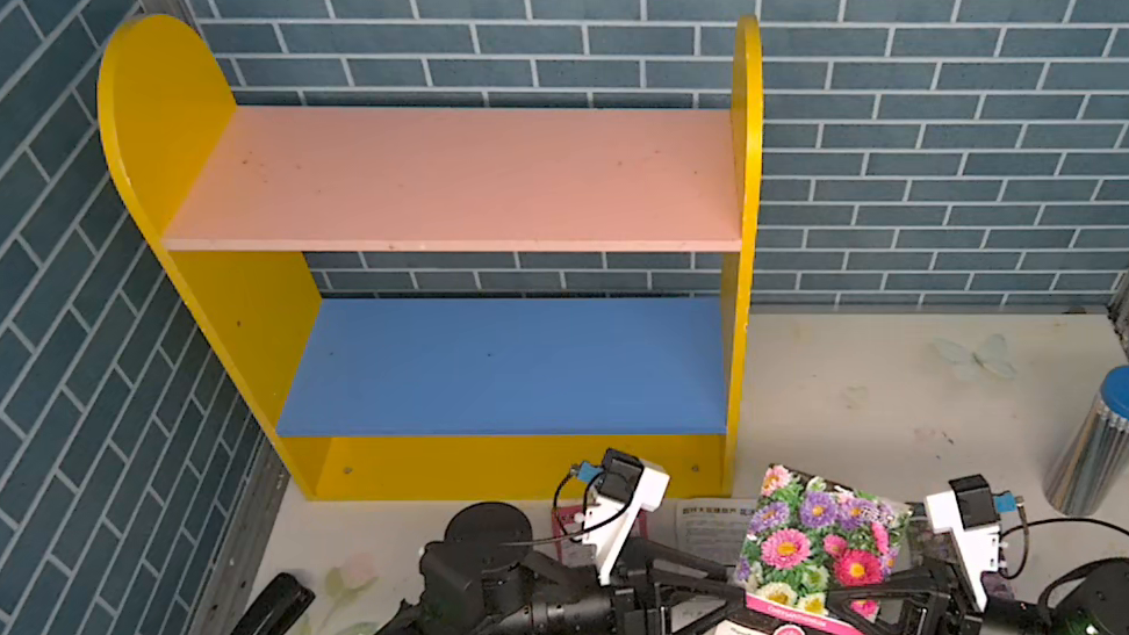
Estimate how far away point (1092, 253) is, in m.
1.207
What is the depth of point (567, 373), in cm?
94.2
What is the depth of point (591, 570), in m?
0.629
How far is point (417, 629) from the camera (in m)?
0.607
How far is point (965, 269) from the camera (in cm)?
122.3
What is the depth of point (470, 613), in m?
0.552
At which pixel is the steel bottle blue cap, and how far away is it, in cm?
(1113, 428), 90.1 cm
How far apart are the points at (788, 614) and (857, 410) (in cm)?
51.6
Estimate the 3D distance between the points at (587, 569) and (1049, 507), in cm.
64.7
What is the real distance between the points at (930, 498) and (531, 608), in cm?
29.8
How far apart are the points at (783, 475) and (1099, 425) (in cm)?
45.4
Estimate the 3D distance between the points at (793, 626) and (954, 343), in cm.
67.0
